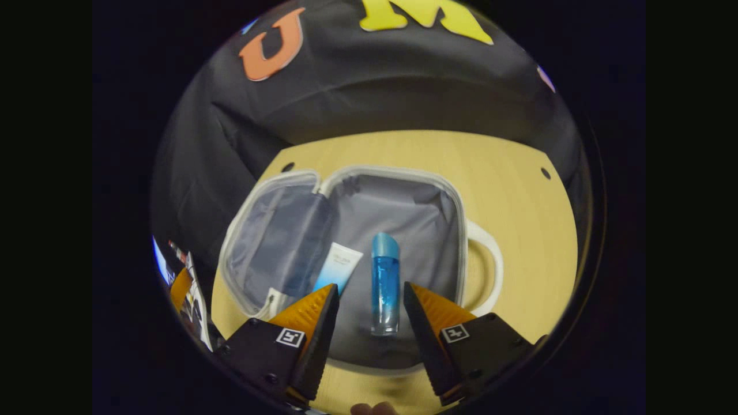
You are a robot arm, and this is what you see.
I'm trying to tell which is farther from the camera, the surface at (354, 84) or the surface at (432, 325). Tell me briefly. I'd go with the surface at (354, 84).
Compare the depth of the surface at (490, 206) and the surface at (254, 319). Which is farther? Tell me briefly. The surface at (490, 206).
Find the depth of the surface at (414, 310). (in meters) No need to be exact. Tell me briefly. Depth: 0.11 metres.
If I'm looking through this camera, how far away is the surface at (386, 136)? (in meters) No need to be exact. Tell me briefly. Looks like 0.49 metres.
